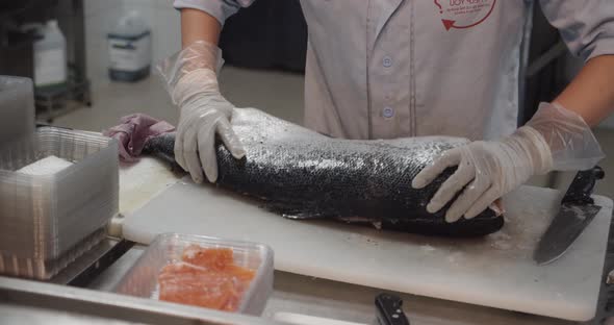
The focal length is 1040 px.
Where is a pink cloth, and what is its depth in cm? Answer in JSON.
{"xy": [136, 133], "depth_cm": 196.4}
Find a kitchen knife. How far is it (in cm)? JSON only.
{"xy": [569, 217], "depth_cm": 174.5}
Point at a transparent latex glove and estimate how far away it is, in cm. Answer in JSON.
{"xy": [510, 161], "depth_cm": 169.5}
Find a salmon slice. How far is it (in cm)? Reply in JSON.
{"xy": [205, 279], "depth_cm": 135.8}
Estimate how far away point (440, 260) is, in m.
1.645
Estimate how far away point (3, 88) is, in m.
1.615
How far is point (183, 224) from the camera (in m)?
1.728
